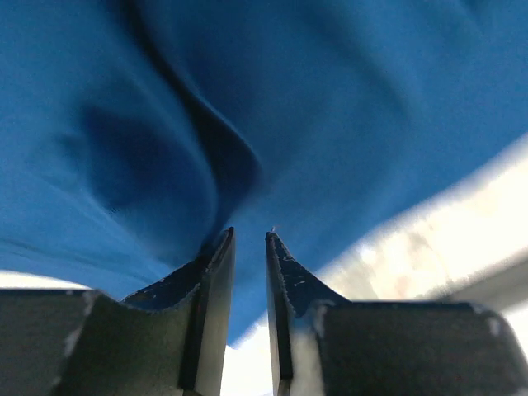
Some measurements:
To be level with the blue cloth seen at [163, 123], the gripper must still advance 0.020 meters.
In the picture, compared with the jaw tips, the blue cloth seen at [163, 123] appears higher.
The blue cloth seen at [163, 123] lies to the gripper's left.
